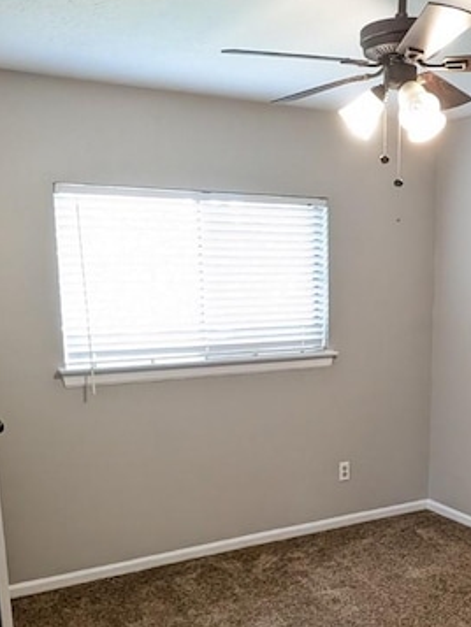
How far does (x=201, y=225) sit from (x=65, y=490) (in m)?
1.52

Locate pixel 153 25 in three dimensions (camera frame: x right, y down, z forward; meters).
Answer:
(-0.28, -1.02, 2.84)

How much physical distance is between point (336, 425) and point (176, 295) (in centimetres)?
125

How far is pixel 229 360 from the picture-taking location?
152 inches

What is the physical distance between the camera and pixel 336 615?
309 cm

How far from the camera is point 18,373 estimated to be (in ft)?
11.4

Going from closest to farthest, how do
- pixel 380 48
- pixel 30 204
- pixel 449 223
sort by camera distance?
pixel 380 48 → pixel 30 204 → pixel 449 223

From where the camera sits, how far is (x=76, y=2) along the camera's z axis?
2638 millimetres

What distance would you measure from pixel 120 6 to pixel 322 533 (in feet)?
9.52

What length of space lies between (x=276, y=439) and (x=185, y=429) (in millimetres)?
566

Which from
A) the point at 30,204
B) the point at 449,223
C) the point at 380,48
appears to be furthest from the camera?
the point at 449,223

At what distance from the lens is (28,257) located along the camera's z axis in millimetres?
3492

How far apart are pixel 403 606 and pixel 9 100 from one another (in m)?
2.92

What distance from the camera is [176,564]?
3742mm

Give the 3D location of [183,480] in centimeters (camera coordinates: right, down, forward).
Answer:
(-27, 92, 379)

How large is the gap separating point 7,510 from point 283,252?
197 centimetres

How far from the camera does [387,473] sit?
14.3ft

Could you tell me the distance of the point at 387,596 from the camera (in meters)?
3.26

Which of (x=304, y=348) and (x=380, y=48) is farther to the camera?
(x=304, y=348)

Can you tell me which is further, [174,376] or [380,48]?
[174,376]

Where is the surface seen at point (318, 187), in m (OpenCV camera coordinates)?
(0.48, -0.68, 4.11)

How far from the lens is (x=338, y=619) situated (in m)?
3.06

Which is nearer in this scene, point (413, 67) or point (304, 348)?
point (413, 67)
